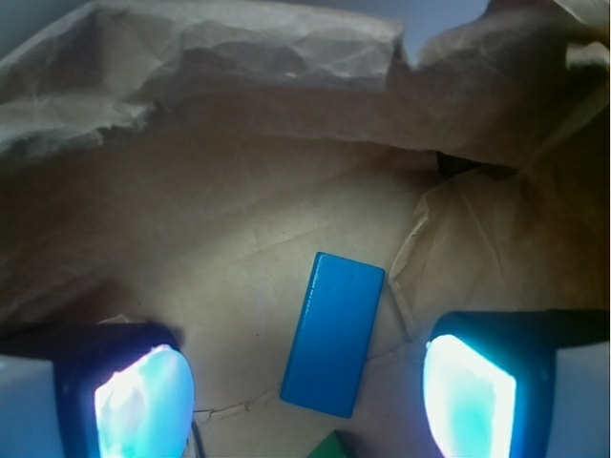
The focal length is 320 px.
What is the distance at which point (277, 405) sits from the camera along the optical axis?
0.14 metres

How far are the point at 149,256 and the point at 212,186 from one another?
4.4 cm

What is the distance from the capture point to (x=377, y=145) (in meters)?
0.14

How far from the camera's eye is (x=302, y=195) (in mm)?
145

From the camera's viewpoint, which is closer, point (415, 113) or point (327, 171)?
point (415, 113)

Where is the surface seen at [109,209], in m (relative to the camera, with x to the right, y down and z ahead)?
(-0.072, -0.010, 0.123)

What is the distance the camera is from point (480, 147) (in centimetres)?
8.1

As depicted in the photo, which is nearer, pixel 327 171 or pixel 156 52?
pixel 156 52

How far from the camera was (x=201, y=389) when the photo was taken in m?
0.14

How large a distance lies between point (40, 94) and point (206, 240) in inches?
3.54

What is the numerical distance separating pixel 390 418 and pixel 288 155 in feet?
0.40

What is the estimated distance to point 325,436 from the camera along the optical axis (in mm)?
133

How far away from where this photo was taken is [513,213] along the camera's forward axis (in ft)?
0.42

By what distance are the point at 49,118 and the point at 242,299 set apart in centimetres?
10.1

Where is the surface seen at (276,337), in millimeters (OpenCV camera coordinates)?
(-6, 47, 141)

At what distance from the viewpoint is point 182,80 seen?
0.07 meters

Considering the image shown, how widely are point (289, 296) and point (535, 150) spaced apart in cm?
10.5

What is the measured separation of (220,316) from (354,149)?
9.7 cm

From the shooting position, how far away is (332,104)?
85 millimetres

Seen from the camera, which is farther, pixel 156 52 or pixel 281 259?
pixel 281 259

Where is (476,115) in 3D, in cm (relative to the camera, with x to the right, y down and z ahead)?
(4.2, -2.6, 6.8)
